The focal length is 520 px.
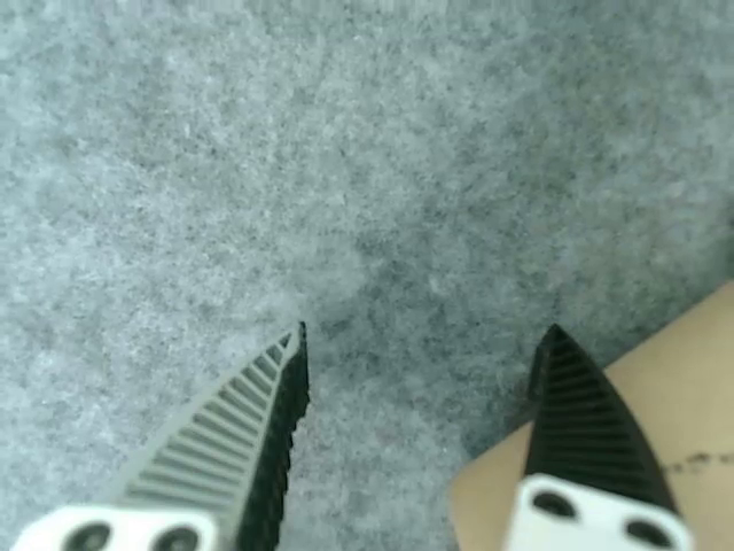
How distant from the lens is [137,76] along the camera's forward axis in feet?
0.482

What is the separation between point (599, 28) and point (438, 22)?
41mm

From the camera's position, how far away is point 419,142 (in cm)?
14.6

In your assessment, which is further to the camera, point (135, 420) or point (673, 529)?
point (135, 420)

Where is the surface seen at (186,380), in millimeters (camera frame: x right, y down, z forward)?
(-53, 34, 162)

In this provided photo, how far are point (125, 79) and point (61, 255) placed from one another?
55 millimetres

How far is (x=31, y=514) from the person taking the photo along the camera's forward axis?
0.170 meters

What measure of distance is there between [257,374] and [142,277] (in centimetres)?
6.7

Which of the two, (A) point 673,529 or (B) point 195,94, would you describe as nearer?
(A) point 673,529

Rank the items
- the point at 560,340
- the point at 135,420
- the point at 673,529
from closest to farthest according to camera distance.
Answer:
the point at 673,529 < the point at 560,340 < the point at 135,420

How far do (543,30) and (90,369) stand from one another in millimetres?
163

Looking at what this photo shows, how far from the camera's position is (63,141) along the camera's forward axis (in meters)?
0.151

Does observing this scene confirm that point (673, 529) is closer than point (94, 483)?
Yes

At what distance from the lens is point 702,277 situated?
150mm

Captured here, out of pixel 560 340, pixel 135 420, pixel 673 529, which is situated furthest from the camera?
pixel 135 420

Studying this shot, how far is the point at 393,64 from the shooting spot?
0.142 meters

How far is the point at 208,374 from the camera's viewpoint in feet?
0.528

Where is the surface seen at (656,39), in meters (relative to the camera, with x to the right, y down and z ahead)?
(0.078, -0.060, 0.135)

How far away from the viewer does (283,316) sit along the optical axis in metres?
0.157

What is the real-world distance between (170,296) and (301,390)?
2.36 inches

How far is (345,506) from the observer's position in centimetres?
16.8

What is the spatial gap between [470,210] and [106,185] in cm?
10.6

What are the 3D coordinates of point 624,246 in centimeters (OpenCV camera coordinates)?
(7.7, -0.7, 14.9)
